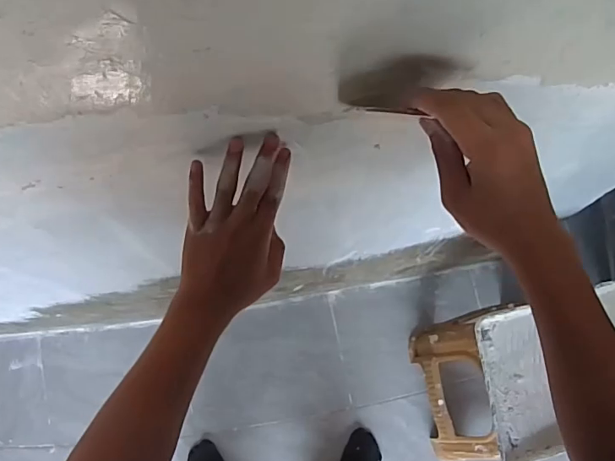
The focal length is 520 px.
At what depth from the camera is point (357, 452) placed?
1230mm

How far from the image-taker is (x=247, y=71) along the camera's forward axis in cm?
34.0

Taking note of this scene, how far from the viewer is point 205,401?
1264mm

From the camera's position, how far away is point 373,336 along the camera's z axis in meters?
1.349

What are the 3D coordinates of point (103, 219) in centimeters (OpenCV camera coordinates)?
(-22.4, -1.0, 54.3)

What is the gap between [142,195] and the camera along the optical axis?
0.498 metres

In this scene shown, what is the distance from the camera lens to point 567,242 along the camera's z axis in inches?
12.82

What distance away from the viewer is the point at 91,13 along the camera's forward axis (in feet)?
0.808

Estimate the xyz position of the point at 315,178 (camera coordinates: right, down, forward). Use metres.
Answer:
(0.009, -0.055, 0.548)

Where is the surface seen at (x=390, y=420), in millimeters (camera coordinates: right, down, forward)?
(210, 489, 1262)

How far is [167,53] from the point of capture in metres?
0.303

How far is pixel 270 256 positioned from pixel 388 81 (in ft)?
0.653

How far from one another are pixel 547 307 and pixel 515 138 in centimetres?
12.0

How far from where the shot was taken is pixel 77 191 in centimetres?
46.2

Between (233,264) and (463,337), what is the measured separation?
2.526ft

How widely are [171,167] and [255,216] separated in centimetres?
8.7
